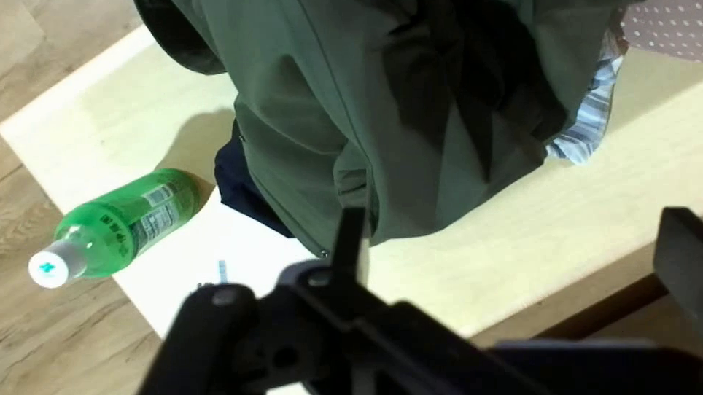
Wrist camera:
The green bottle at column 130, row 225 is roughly 63mm across.
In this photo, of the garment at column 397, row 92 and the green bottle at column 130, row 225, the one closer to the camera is the garment.
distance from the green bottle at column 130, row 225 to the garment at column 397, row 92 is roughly 308mm
